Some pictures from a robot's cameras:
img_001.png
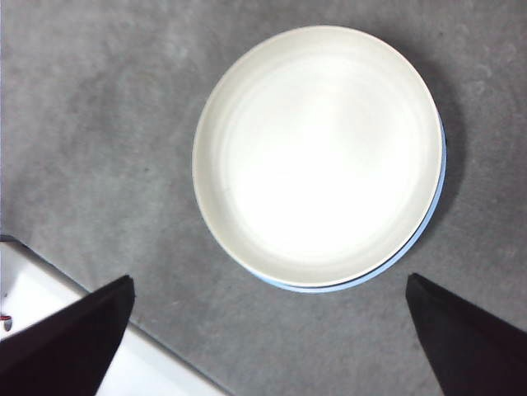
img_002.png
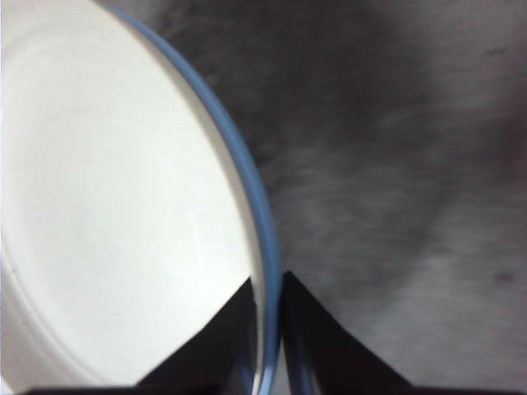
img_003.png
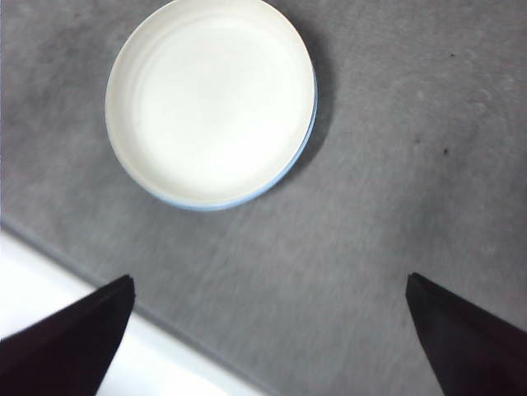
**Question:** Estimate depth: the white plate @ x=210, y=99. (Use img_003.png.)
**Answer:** About 37 centimetres.

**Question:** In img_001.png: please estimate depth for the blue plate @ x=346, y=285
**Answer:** The depth is 27 centimetres.

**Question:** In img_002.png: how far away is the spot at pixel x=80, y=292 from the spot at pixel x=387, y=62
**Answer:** 19 centimetres or so.

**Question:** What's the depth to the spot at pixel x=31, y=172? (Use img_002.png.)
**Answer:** It's about 19 centimetres away.

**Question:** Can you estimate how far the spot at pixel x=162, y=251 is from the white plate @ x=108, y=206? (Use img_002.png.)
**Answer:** Just about 4 centimetres.

